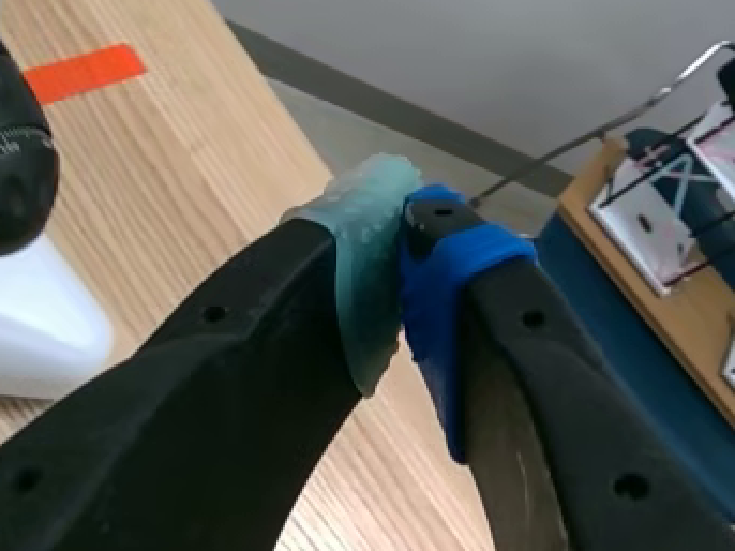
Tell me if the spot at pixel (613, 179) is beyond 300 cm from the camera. Nope
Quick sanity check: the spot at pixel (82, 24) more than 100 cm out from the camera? Nope
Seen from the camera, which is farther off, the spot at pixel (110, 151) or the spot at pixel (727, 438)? spot at pixel (727, 438)
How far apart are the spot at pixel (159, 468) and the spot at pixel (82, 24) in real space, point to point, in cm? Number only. 42.7
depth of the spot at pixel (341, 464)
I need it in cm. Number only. 43.4
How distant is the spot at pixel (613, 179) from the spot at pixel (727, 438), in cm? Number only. 36.9
